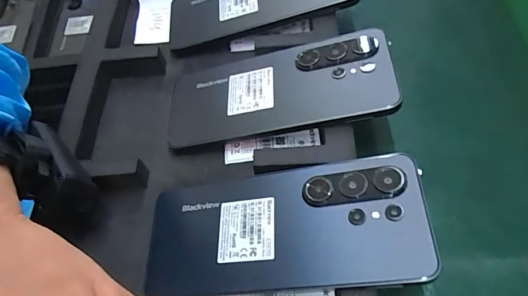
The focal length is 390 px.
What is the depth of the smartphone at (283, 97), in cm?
29.5
